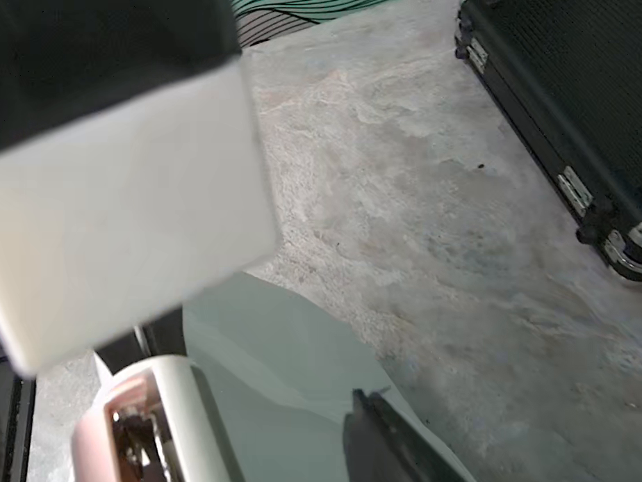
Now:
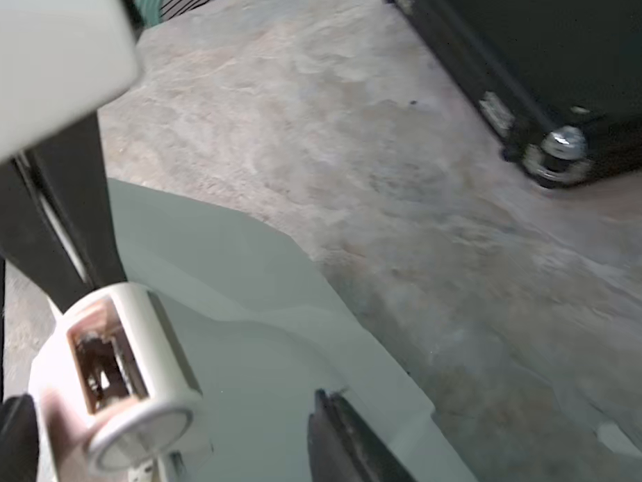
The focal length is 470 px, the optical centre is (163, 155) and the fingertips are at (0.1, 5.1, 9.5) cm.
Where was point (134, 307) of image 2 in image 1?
[177, 388]
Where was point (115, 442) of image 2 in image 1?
out of view
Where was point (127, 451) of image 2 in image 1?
out of view
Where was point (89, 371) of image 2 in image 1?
[127, 446]
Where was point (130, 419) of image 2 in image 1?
out of view
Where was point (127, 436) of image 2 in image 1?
out of view
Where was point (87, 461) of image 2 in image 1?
out of view
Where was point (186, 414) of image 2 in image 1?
out of view
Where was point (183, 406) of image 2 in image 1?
out of view
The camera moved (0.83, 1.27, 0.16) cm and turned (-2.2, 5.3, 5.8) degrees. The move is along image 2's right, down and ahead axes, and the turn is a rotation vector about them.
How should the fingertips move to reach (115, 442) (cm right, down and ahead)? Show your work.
Same point in image 1: out of view, so can't triangulate
Depth by eye ≈ 9.7 cm
Right of the camera ≈ -1.0 cm
Down from the camera ≈ 5.5 cm
Offset = (right, down, depth) - fingertips = (-1.0, 5.5, 9.7) - (0.1, 5.1, 9.5) = (-1.1, 0.4, 0.2) cm
Between the fingers? yes
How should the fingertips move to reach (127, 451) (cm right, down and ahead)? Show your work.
Same point in image 1: out of view, so can't triangulate
Depth by eye ≈ 9.9 cm
Right of the camera ≈ -0.8 cm
Down from the camera ≈ 5.8 cm
Offset = (right, down, depth) - fingertips = (-0.8, 5.8, 9.9) - (0.1, 5.1, 9.5) = (-0.9, 0.7, 0.4) cm
Between the fingers? yes
